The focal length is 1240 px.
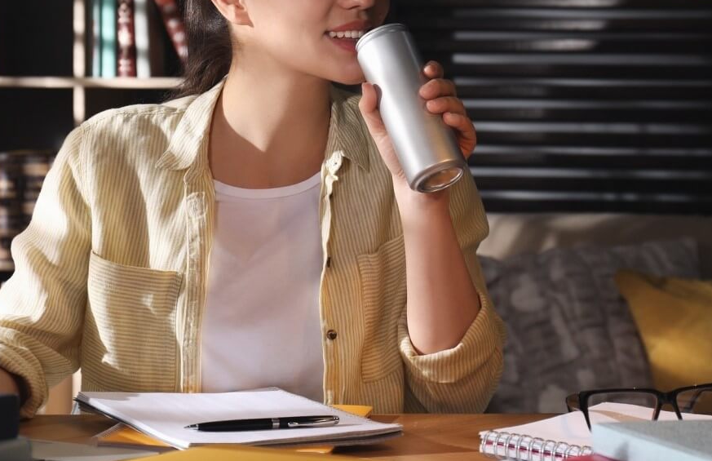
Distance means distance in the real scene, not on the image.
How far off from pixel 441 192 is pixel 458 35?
184 centimetres

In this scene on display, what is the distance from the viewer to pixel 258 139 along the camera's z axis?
181 cm

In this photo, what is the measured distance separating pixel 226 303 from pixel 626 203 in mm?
1815

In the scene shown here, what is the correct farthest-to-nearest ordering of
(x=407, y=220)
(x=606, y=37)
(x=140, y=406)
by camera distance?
(x=606, y=37)
(x=407, y=220)
(x=140, y=406)

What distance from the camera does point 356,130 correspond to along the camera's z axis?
1833 millimetres

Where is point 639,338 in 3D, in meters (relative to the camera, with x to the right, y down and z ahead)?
(0.63, 0.24, 2.75)

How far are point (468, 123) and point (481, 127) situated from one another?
206cm

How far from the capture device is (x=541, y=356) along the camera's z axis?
2.71 m

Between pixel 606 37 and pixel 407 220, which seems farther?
pixel 606 37

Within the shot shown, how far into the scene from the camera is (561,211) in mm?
3275

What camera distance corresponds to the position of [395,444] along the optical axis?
48.1 inches

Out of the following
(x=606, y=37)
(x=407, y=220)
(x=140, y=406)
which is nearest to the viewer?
(x=140, y=406)

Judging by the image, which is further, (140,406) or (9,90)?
(9,90)

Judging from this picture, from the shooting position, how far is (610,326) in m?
2.74

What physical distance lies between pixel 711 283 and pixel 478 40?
0.93m

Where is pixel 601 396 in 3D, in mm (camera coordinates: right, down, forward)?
(233, 157, 1172)

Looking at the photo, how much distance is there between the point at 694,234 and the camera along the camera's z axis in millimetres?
2977

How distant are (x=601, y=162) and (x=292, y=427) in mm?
2212

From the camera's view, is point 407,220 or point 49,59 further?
point 49,59

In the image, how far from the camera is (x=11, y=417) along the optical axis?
2.66 feet

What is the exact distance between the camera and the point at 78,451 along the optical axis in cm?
110

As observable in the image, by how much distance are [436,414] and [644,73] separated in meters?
2.05

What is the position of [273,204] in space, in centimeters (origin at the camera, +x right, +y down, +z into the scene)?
(-12, -4, 176)
